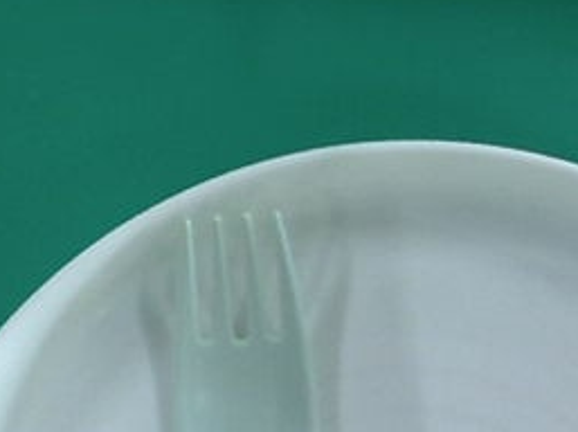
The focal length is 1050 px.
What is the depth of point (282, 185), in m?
0.186
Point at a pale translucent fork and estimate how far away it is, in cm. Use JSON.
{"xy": [241, 376], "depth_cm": 19.0}
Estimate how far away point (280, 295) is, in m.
0.191
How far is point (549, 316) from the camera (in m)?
0.189
